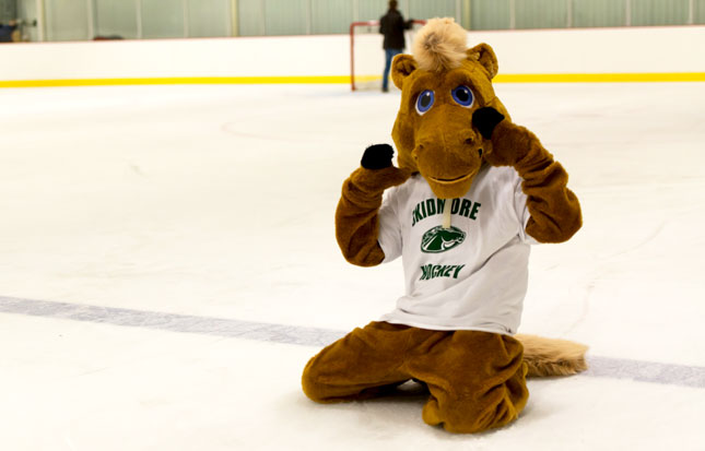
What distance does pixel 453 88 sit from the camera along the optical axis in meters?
2.35

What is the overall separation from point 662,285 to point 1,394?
226 cm

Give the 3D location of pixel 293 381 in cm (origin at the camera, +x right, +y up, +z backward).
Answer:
(-16, -41, -264)

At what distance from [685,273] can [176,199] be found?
328cm

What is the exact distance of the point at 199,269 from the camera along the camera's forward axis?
162 inches

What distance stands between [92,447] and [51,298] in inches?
61.6

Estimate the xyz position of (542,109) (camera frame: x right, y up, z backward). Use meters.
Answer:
(2.24, 1.37, -11.85)

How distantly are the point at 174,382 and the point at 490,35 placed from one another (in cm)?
1689

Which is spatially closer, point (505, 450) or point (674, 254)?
point (505, 450)

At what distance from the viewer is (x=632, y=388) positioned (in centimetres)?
251

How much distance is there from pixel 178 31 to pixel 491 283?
2005 centimetres

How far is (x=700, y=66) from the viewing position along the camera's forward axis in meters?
16.9

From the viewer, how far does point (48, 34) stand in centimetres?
2217

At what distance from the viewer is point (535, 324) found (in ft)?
10.2

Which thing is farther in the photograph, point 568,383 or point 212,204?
point 212,204

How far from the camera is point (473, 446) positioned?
85.0 inches

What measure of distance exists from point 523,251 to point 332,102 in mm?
12581

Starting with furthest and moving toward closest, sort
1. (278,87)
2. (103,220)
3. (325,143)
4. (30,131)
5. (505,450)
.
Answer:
1. (278,87)
2. (30,131)
3. (325,143)
4. (103,220)
5. (505,450)

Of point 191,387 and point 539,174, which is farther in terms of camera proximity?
point 191,387

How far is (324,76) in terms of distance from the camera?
64.9ft

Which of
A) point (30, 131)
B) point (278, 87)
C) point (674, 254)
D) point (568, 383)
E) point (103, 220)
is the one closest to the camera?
point (568, 383)

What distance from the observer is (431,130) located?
2.27 m

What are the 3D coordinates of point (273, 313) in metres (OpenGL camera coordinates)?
(-0.26, -0.30, -3.35)
